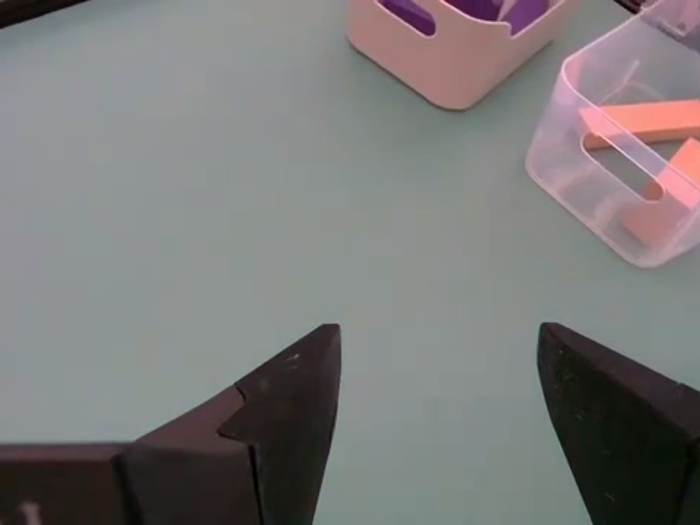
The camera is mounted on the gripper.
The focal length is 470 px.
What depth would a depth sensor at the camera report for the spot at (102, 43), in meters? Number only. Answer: 0.353
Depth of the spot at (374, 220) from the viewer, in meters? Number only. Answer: 0.300
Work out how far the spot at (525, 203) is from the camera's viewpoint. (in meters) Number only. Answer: 0.317
